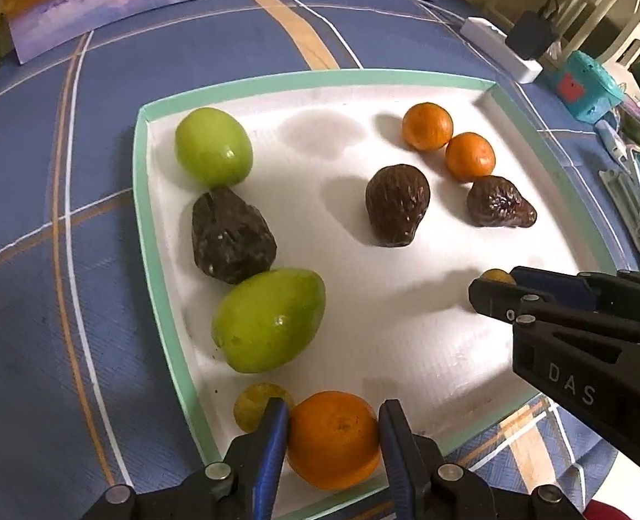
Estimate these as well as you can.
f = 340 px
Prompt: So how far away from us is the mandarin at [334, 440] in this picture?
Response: 101 millimeters

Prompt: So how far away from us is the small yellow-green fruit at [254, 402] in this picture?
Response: 123 millimeters

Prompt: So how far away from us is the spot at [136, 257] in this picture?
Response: 161 millimeters

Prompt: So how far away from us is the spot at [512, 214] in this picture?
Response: 186 millimeters

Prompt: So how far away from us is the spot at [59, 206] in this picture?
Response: 166 millimeters

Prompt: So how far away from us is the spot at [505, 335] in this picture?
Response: 175 millimeters

